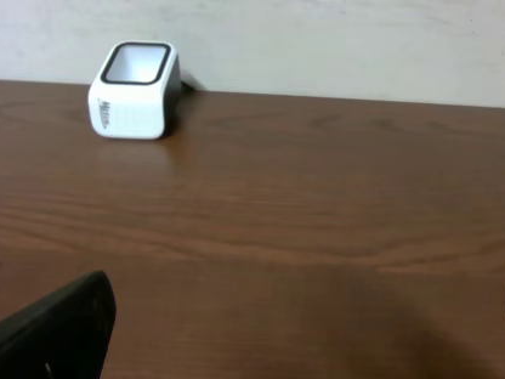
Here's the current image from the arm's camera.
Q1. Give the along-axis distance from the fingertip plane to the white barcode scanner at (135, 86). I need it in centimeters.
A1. 37.7 cm.

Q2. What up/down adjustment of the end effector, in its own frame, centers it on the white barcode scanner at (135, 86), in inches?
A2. 1.7 in down.

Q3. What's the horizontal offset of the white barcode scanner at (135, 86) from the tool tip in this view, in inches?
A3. 7.8 in to the left.

